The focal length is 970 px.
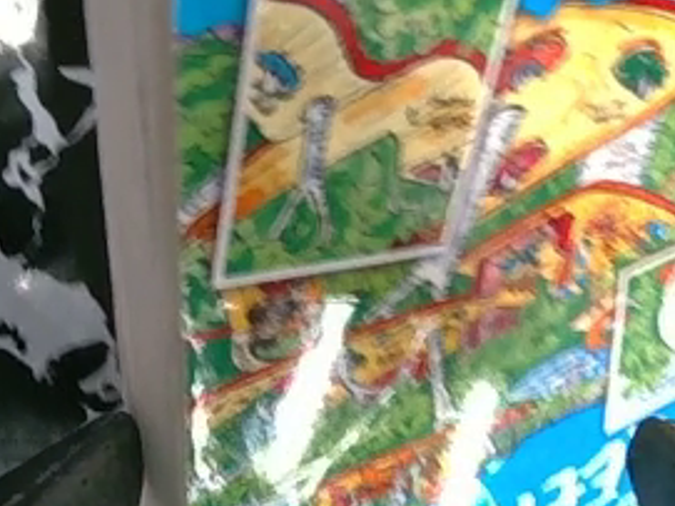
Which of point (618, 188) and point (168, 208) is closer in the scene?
point (168, 208)

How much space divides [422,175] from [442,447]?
0.050 m

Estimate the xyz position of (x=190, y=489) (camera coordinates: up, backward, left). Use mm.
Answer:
(-32, -131, 20)

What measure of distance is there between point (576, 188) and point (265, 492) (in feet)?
0.212

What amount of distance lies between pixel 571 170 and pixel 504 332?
0.091 feet

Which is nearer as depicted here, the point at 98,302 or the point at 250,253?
the point at 250,253

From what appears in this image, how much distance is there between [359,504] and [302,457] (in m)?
0.017

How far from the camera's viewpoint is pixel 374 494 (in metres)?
0.152

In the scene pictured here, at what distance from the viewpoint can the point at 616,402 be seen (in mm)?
178

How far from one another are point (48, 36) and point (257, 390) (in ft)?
0.171

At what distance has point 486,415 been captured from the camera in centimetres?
15.9

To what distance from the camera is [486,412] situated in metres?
0.158

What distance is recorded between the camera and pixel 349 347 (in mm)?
136

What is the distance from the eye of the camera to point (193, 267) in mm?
116

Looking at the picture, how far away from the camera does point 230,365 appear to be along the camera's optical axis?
126mm

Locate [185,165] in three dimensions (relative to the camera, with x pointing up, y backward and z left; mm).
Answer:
(10, -110, 17)

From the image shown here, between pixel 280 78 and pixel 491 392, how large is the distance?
0.230 ft

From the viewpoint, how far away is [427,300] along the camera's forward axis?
5.50 inches

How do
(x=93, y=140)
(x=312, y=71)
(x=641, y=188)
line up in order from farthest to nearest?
(x=641, y=188), (x=93, y=140), (x=312, y=71)

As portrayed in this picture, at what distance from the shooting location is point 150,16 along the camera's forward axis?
0.105m

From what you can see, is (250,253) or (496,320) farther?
(496,320)

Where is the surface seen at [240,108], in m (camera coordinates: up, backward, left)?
(0.016, -0.111, 0.011)

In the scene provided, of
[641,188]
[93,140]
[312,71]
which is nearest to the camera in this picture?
[312,71]
